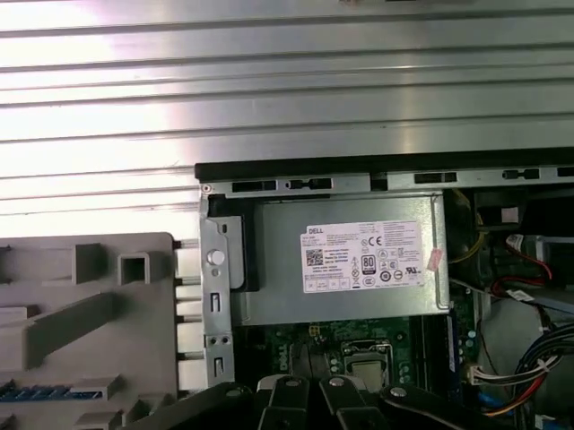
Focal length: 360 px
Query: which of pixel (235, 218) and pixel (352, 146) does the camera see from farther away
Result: pixel (352, 146)
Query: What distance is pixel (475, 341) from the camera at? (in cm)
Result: 36.5 cm
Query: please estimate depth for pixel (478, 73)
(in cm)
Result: 39.1 cm
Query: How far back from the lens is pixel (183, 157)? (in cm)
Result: 38.2 cm
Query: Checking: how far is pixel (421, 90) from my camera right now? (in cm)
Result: 39.0 cm
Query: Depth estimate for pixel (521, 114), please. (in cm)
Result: 39.0 cm
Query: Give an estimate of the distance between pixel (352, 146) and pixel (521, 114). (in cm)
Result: 19.3 cm
